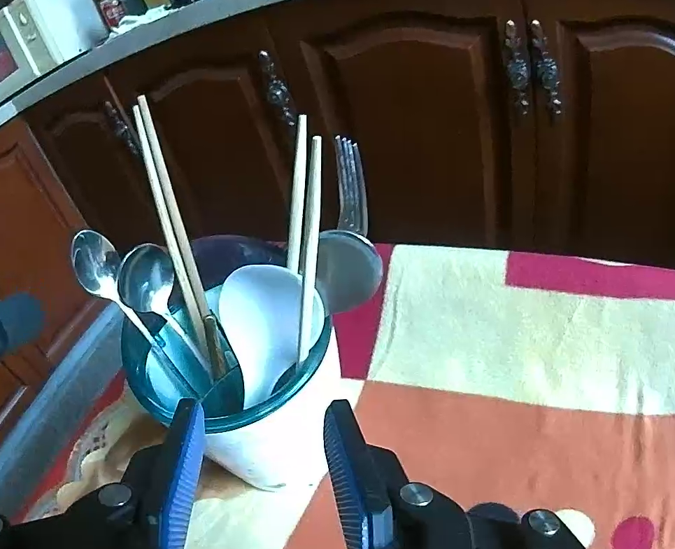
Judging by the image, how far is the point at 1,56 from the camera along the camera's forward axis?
0.949 m

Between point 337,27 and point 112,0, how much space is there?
0.766 meters

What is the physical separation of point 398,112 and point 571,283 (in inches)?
18.20

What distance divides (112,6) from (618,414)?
4.330 ft

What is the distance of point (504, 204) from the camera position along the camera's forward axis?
715 millimetres

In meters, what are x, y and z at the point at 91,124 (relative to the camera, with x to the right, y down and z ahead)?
(-0.567, -0.371, 0.864)

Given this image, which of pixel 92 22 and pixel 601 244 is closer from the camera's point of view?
pixel 601 244

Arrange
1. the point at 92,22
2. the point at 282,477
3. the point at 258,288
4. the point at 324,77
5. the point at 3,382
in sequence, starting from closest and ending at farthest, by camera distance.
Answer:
the point at 258,288 → the point at 282,477 → the point at 324,77 → the point at 3,382 → the point at 92,22

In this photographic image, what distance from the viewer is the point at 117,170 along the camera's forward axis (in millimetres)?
947

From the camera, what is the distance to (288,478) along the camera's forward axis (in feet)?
0.834

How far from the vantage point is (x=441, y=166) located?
2.327 feet

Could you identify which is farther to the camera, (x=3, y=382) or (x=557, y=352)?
(x=3, y=382)

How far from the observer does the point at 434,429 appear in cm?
28.7

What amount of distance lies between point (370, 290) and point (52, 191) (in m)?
1.189

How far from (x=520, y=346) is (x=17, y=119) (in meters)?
1.247

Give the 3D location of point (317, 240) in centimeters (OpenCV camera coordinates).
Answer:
(-0.8, -1.4, 17.4)

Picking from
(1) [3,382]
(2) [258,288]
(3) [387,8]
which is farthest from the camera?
(1) [3,382]

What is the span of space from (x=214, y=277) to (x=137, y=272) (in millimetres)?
54

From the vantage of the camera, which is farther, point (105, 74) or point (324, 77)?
point (105, 74)

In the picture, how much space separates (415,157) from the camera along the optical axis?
28.14 inches

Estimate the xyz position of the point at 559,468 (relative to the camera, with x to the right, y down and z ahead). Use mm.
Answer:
(154, 122, 240)

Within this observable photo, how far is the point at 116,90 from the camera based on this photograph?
30.73 inches

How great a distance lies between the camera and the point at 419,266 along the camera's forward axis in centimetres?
34.0
